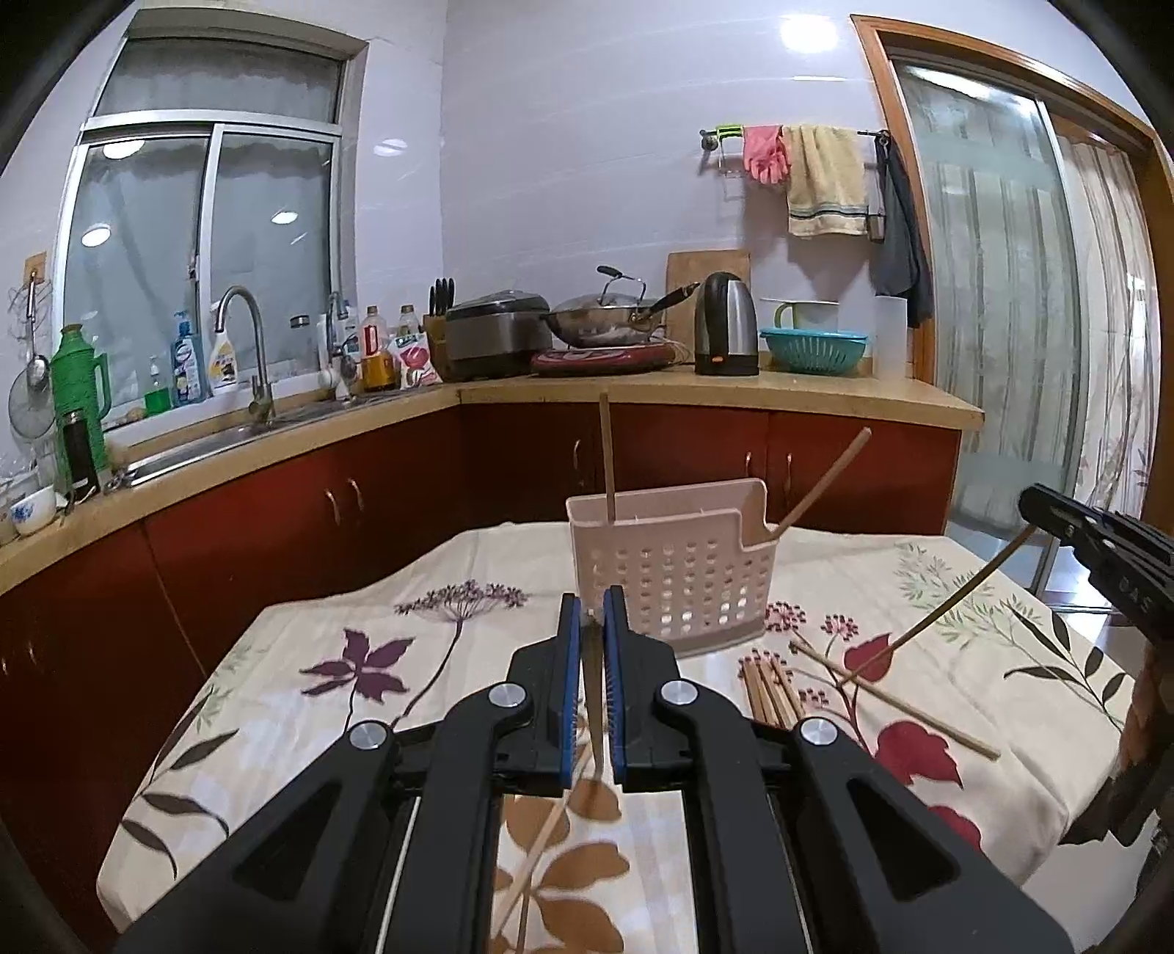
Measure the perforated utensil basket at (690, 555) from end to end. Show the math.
True span ≈ 15.7 cm
Opposite edges: (667, 487), (685, 653)
Span in the image = √((685 − 667)² + (653 − 487)²) = 167 px
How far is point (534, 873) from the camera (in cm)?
20.3
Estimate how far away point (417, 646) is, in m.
0.427
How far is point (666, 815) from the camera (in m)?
0.241
